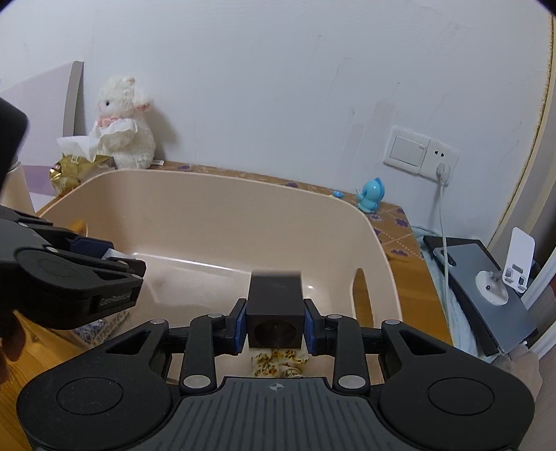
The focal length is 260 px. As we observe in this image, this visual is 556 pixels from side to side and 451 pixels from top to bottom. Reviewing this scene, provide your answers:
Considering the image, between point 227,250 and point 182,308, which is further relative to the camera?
point 227,250

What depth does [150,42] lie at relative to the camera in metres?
0.443

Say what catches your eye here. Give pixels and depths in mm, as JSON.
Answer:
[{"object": "black cube", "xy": [274, 307], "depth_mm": 125}, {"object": "beige basin", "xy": [215, 223], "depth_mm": 291}]

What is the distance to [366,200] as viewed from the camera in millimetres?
504

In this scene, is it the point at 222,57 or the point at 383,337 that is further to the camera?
the point at 222,57

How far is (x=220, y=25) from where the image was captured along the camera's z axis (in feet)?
1.376

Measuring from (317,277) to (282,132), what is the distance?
1.152 feet

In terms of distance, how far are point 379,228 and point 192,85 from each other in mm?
492

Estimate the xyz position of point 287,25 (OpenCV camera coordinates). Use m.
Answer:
(0.019, -0.399, 0.409)

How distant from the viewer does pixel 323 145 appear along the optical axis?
0.536m

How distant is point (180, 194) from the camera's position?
0.908 ft

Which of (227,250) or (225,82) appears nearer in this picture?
(227,250)

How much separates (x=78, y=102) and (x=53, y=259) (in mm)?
733

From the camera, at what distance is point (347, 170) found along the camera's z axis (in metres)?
0.558

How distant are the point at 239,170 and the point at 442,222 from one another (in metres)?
0.460

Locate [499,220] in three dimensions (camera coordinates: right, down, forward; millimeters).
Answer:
(616, -30, 537)

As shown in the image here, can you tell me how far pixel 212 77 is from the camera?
48.6 centimetres

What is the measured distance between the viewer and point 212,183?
0.270 m
